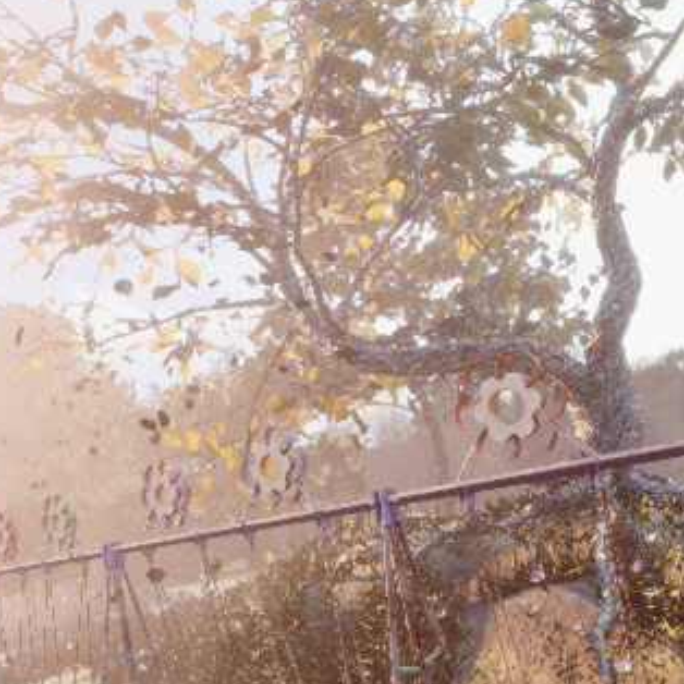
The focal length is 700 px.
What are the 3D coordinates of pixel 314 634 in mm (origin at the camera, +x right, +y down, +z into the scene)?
(-732, 7535, 17146)

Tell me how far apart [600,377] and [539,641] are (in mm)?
9635

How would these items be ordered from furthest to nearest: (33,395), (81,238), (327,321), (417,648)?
1. (33,395)
2. (327,321)
3. (81,238)
4. (417,648)

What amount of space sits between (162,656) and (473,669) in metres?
17.1

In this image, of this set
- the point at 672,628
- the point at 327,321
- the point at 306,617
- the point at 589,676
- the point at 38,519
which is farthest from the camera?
the point at 38,519

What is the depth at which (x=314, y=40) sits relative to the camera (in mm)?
17825

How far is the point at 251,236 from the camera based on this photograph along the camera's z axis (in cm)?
2031

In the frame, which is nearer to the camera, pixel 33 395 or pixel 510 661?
pixel 510 661

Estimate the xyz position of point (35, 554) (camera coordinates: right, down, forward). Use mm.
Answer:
(-19817, 13740, 41594)

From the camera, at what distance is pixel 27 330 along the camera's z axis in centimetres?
5750

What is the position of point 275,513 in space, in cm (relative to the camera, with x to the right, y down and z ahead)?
(-555, 1402, 5508)

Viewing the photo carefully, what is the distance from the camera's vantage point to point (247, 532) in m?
9.69

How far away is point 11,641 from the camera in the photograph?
1665 inches

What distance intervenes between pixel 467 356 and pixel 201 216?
1014cm

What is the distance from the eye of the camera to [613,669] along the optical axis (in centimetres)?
1338

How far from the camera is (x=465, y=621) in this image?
654 inches

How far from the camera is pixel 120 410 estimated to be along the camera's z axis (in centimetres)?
5836

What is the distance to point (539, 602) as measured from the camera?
16159 mm

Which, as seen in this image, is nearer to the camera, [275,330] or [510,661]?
[510,661]

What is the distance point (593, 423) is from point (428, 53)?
460 inches

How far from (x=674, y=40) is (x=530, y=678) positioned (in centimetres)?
1579

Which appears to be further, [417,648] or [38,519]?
[38,519]

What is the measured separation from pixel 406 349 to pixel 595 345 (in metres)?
5.56
